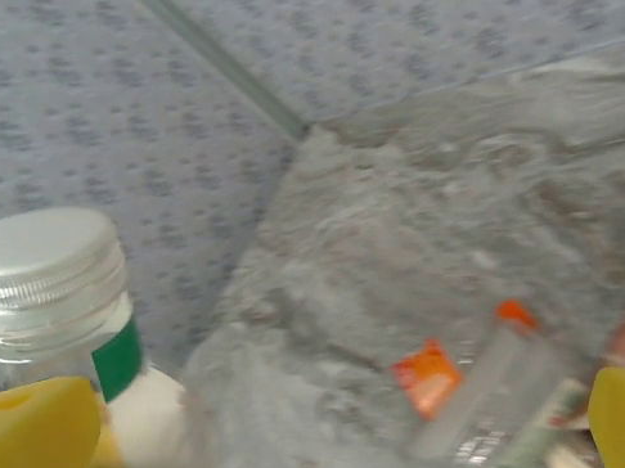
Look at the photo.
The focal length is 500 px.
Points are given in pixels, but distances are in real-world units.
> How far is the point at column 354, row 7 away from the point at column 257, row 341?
About 45.0 cm.
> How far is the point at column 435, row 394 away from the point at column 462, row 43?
About 43.5 cm.
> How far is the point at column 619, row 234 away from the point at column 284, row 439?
About 37.6 cm.
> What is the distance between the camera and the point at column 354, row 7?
About 63.1 cm.
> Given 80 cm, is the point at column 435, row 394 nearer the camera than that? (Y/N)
Y.
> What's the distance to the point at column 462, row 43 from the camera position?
About 60.7 cm.
